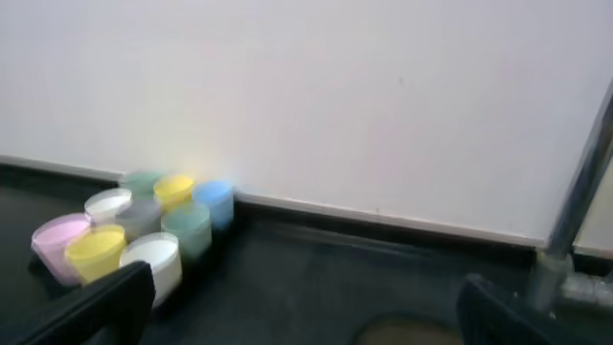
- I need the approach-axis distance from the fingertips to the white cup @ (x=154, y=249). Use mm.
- 279 millimetres.
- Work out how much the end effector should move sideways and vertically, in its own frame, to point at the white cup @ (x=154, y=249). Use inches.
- Left by 8.9 inches, then down by 9.3 inches.
